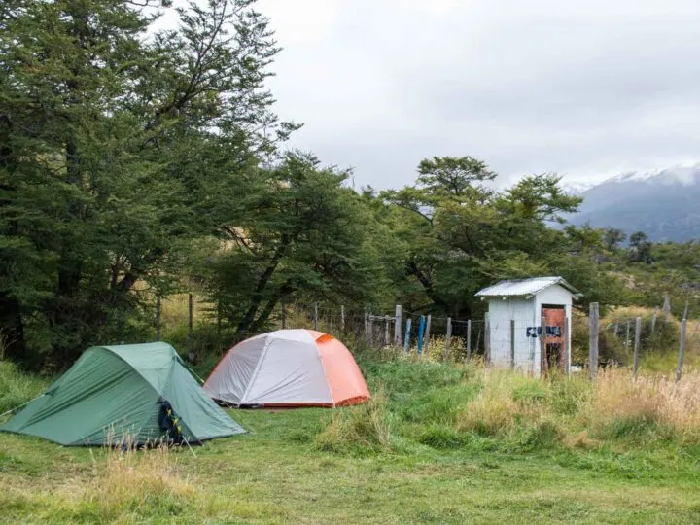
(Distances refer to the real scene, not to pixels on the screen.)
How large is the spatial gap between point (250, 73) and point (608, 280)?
13215mm

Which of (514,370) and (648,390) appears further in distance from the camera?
(514,370)

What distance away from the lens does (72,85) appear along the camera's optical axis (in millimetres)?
12844

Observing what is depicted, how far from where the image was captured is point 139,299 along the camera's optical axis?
13992 mm

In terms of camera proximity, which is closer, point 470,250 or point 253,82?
point 253,82

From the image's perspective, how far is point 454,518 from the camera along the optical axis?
5.34m

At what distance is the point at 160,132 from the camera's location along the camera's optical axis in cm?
1461

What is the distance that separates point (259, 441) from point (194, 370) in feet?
20.8

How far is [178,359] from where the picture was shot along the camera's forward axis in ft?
31.0

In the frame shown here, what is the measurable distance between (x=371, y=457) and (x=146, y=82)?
1048 cm

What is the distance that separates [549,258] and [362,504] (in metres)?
17.2

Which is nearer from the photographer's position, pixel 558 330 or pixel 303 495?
pixel 303 495

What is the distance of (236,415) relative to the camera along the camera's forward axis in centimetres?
1035

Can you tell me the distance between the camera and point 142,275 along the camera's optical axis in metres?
13.4

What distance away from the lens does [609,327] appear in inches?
873

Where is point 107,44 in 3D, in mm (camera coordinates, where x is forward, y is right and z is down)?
(13250, -4825, -4341)

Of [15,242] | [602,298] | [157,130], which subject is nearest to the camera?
[15,242]

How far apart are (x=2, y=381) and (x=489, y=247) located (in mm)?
15960

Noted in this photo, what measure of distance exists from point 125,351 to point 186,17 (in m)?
9.08

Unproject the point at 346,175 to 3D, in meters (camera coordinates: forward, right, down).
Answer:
(15.82, -0.08, -2.07)

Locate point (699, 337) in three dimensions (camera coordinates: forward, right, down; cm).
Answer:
(2277, 1194, 257)

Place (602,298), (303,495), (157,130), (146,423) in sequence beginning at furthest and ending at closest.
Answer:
(602,298) → (157,130) → (146,423) → (303,495)

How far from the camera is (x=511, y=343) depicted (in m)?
14.7
